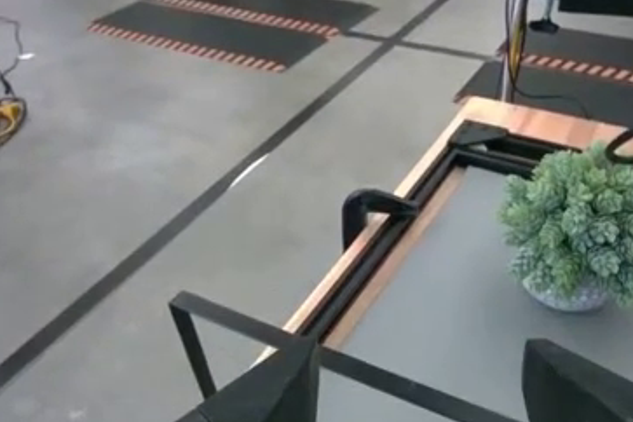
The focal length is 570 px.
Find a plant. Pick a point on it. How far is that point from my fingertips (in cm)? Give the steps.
Where the fingertips would meet: pixel (423, 362), depth ≈ 11.0 cm
Plant: pixel (592, 224), depth ≈ 43.2 cm
Forward = object depth - fingertip depth = 43.2 - 11.0 = 32.2 cm
Right of the fingertips ≈ 15.9 cm
Down from the fingertips ≈ -4.9 cm
Total distance = sqrt(forward^2 + right^2 + down^2) = sqrt(32.2^2 + 15.9^2 + (-4.9)^2) = 36.2 cm
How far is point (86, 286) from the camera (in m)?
1.738
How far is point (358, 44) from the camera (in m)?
2.927
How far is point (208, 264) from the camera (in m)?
1.787
